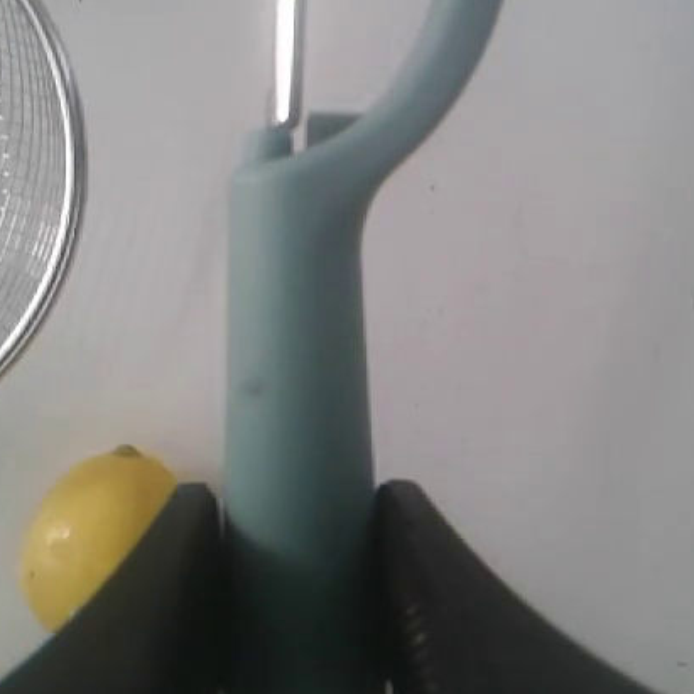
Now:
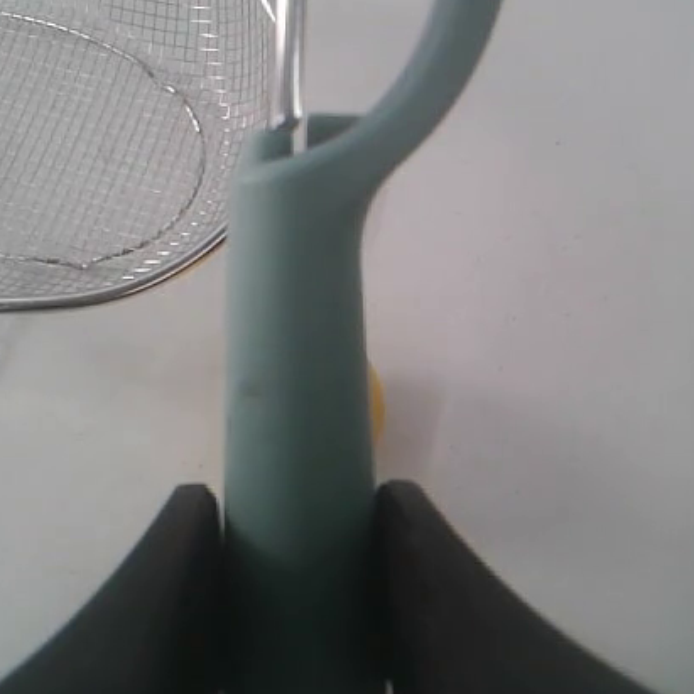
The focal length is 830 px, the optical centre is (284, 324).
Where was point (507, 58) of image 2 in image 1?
[389, 62]
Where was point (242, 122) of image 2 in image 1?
[28, 152]
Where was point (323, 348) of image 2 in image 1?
moved
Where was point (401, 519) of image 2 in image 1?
on the gripper
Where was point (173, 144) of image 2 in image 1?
out of view
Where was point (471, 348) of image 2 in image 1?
hidden
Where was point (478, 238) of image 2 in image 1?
hidden
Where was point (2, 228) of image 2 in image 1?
out of view
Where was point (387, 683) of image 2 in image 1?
on the gripper
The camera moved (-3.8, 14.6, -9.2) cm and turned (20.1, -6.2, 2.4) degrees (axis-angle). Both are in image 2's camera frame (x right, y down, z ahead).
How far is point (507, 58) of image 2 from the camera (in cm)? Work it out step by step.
In image 1: (389, 62)
Lens distortion: small
Corrected for the turn = (389, 62) rotated by (-20.1, 6.2, -2.4) degrees = (471, 354)
Parallax in y = 354 - 58 = 296 px
Pixels from centre = 354 - 324 = 30 px
Depth = (focal length × move down - pixels from centre × move ahead) / parallax = (830 × 14.6 - 30 × (-9.2)) / 296 = (12118 - (-276)) / 296 = 12394 / 296 = 41.9 cm
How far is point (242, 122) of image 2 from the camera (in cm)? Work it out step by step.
In image 1: (28, 152)
Lens distortion: small
Corrected for the turn = (28, 152) rotated by (-20.1, 6.2, -2.4) degrees = (125, 456)
Parallax in y = 456 - 122 = 334 px
Pixels from centre = 456 - 324 = 132 px
Depth = (focal length × move down - pixels from centre × move ahead) / parallax = (830 × 14.6 - 132 × (-9.2)) / 334 = (12118 - (-1214.4)) / 334 = 13332.4 / 334 = 39.9 cm
